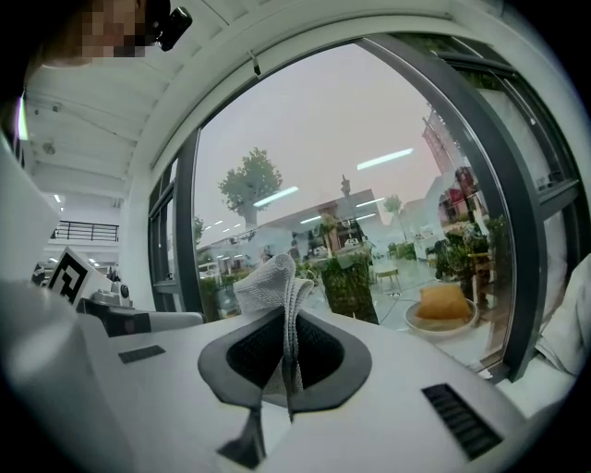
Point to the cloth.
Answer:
(271, 282)

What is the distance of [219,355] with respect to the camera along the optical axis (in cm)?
4.7

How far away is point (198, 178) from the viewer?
993 millimetres

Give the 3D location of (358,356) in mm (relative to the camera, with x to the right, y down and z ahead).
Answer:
(30, 55, 49)

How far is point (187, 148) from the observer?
913 mm

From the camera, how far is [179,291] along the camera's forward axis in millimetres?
701

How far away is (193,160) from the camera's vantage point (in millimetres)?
953

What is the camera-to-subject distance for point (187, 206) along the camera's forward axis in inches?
34.01

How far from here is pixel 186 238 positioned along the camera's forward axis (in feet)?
2.66

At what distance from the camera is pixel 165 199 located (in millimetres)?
983
